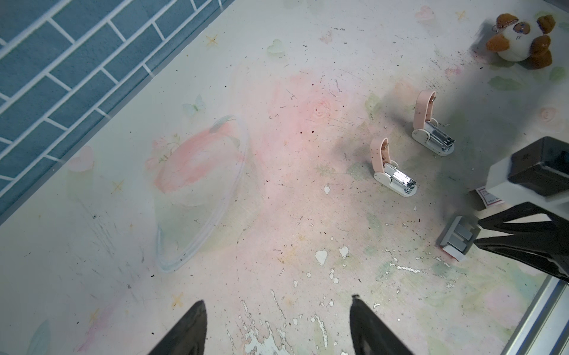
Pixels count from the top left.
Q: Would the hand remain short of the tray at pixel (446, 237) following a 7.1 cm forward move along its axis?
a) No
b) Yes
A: b
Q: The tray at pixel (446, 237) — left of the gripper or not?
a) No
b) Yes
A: a
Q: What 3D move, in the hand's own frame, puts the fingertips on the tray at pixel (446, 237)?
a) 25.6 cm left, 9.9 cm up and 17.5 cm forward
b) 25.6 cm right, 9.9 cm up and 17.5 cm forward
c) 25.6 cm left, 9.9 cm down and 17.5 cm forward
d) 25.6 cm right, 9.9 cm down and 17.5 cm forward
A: d
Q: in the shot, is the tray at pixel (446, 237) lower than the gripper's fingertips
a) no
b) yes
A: a
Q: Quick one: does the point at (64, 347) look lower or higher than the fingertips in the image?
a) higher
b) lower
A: b
